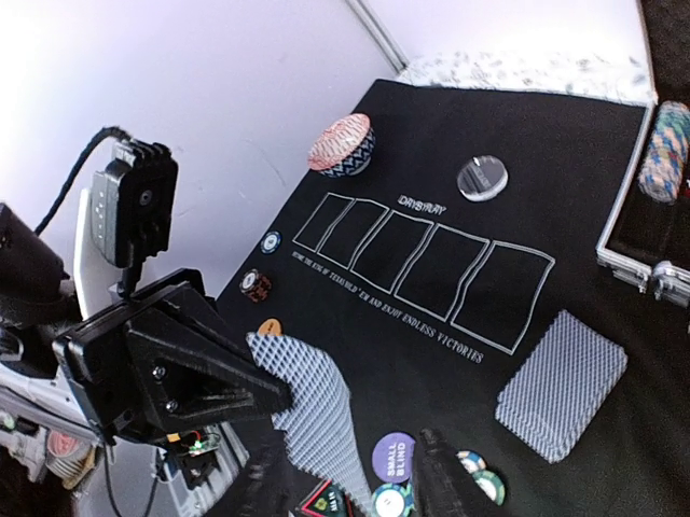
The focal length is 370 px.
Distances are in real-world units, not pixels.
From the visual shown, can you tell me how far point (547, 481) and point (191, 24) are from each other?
0.728 meters

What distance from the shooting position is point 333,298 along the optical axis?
441mm

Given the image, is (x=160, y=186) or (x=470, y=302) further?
(x=470, y=302)

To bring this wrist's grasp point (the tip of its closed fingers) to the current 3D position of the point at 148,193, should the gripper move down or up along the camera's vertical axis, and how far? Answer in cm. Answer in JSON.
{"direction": "up", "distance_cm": 7.9}

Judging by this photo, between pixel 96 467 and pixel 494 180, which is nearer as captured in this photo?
pixel 494 180

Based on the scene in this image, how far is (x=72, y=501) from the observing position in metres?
0.593

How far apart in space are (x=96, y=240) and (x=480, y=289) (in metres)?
0.308

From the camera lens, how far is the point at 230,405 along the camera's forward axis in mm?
150

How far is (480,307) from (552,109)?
0.276 meters

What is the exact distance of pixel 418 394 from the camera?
313 millimetres

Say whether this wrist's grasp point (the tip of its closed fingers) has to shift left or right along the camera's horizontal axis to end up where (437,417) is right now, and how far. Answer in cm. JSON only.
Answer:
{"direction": "right", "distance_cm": 7.6}

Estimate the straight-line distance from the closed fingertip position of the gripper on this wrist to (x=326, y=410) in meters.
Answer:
0.044

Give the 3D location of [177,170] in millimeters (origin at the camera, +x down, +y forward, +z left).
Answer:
(-39, 151, 77)

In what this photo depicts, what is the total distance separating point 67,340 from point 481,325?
1.010 ft

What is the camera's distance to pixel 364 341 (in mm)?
381

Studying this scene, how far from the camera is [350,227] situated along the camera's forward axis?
0.491m

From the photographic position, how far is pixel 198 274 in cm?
21.3

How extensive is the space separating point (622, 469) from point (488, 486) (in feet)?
0.735

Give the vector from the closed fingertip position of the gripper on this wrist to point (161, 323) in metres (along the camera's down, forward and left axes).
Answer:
(-0.022, 0.055, 0.085)

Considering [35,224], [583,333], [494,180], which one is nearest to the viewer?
[583,333]

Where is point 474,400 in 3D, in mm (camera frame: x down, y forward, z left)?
(120, 279, -107)

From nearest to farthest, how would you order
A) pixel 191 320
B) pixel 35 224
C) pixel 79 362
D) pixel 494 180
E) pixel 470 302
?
pixel 79 362, pixel 191 320, pixel 470 302, pixel 494 180, pixel 35 224

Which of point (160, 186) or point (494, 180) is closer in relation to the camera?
point (160, 186)

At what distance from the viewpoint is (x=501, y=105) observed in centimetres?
44.3

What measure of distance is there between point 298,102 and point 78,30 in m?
0.414

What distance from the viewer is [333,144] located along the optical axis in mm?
544

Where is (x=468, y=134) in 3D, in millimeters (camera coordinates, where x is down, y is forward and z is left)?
(-163, 452, -161)
